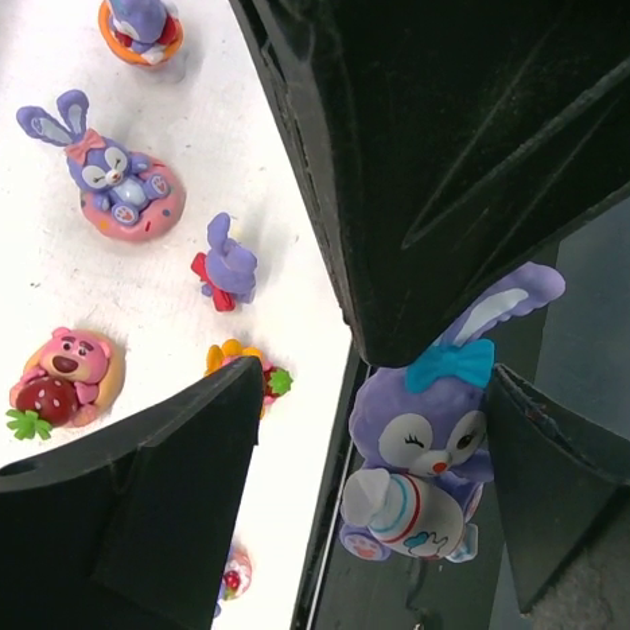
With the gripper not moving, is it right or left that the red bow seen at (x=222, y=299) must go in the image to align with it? right
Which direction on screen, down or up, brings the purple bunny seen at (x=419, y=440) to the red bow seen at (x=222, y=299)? up
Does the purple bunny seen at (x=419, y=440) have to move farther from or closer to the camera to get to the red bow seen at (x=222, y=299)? farther
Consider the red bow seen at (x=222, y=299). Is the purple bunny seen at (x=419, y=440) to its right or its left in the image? right
